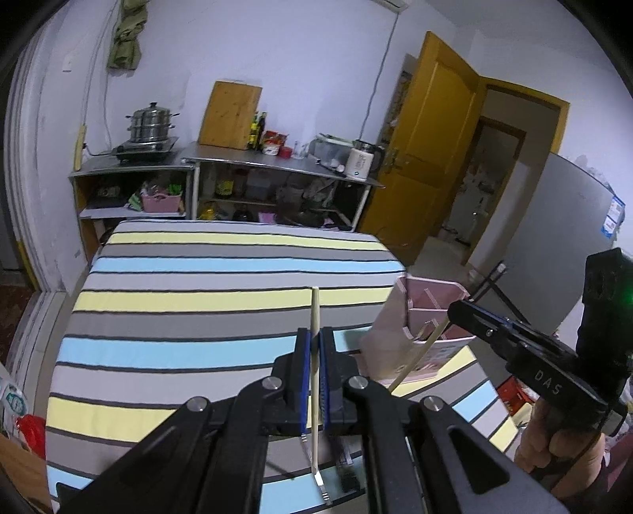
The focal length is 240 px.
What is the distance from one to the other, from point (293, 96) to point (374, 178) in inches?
29.89

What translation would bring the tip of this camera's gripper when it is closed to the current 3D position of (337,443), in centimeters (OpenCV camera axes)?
(3.0, 17.4, 11.0)

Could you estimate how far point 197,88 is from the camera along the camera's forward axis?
1030 millimetres

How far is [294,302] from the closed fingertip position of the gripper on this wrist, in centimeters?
29.7

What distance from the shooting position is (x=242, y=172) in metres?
1.385

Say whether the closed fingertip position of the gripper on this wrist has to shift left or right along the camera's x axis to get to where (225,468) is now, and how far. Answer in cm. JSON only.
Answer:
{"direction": "left", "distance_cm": 2.1}

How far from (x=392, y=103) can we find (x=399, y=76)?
0.245 metres

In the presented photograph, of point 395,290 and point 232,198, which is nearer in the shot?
point 395,290

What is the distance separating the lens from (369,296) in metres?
0.498

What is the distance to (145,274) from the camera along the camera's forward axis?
0.367 m

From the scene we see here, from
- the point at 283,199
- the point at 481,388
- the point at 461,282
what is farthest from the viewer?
the point at 461,282

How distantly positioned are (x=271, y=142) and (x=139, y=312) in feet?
4.449

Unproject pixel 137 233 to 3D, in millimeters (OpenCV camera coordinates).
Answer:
(-405, -87, 451)

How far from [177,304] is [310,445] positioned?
28.3 centimetres

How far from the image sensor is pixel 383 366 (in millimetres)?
319

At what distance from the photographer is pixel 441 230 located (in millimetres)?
3235

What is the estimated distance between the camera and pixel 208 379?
266 mm

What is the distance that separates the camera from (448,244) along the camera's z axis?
3.193 m

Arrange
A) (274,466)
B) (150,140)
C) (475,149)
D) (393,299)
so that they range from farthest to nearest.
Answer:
(475,149) > (150,140) > (393,299) > (274,466)

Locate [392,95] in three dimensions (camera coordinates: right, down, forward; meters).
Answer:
(0.601, -1.327, 1.426)

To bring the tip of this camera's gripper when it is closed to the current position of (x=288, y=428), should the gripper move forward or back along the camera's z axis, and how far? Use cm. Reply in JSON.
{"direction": "back", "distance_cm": 6.6}

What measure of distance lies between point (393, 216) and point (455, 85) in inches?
45.77

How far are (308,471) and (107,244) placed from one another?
22.01 inches

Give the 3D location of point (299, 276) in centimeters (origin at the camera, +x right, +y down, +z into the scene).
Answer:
(-2.7, 1.2, 48.8)

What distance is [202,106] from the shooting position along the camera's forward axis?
112.2 cm

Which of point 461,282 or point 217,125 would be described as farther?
point 461,282

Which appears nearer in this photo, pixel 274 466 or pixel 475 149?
pixel 274 466
